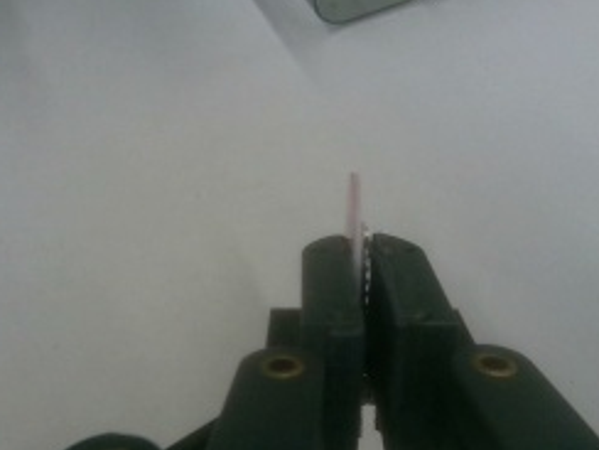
Operator: How far is the spot at pixel (379, 443) from where the picture was taken (inches)? Tell me briefly.
Robot: The camera is 5.7 inches from the spot at pixel (379, 443).
Operator: i need the depth for the spot at pixel (84, 30)
In inches, please. Tell me briefly.
Robot: The spot at pixel (84, 30) sits about 9.0 inches away.
Operator: So how far away from us is the spot at pixel (143, 212) in this picture (inches)? Tell me briefly.
Robot: It's 7.2 inches away.
Operator: Is the spot at pixel (401, 65) nearer the camera than the spot at pixel (565, 183), or is it the reverse? Tell me briefly.
Robot: Looks like the spot at pixel (565, 183).
Operator: Depth estimate for the spot at pixel (484, 143), please. In inches, please. Tell me briefly.
Robot: Maybe 7.8 inches.
Operator: What's the camera's distance to the spot at pixel (197, 180) (inches)? Tell me briefly.
Robot: The camera is 7.5 inches from the spot at pixel (197, 180).
